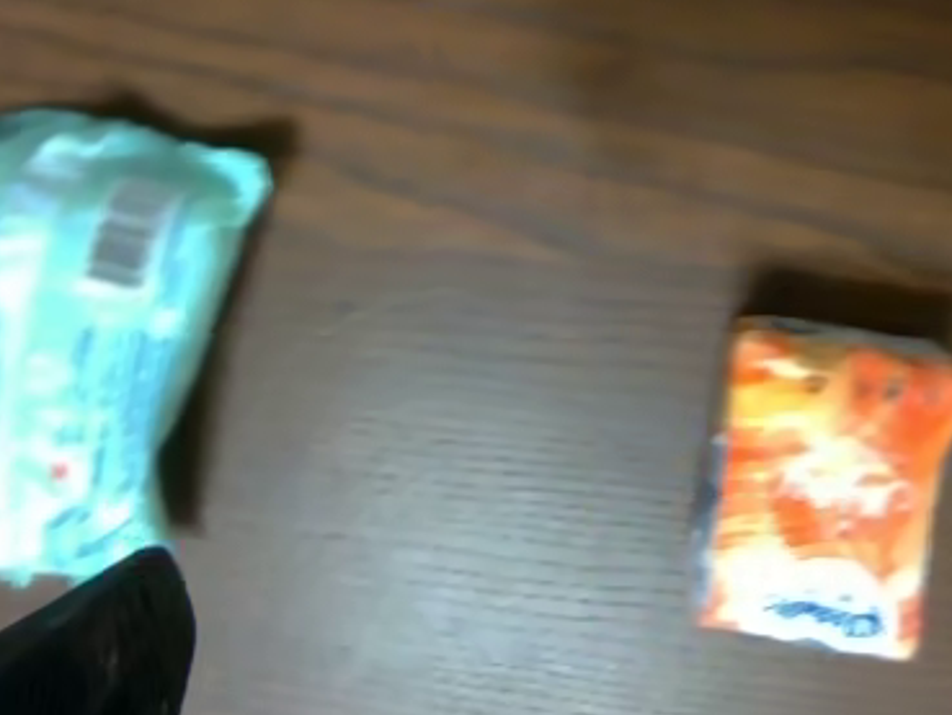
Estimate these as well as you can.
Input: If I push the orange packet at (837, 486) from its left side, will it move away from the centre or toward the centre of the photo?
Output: away from the centre
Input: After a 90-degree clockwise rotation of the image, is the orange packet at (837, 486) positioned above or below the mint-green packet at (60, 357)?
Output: below
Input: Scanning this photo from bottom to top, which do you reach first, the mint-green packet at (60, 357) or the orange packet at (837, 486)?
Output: the orange packet
